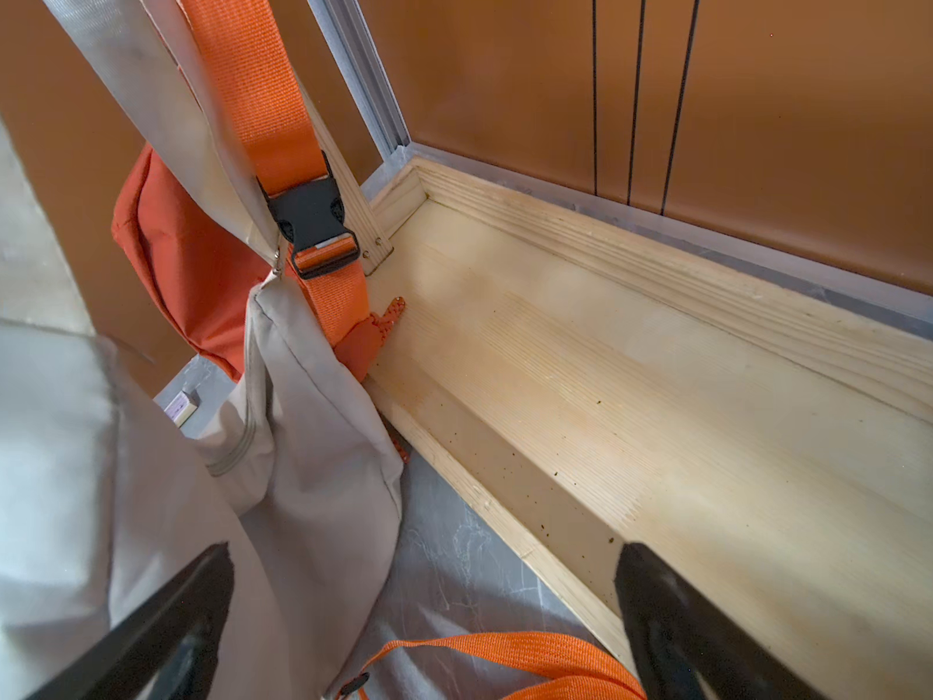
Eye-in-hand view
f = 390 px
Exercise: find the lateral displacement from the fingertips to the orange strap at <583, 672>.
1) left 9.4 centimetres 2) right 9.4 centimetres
2
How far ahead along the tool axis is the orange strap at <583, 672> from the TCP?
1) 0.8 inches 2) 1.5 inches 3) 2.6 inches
3
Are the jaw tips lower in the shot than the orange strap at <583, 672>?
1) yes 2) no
2
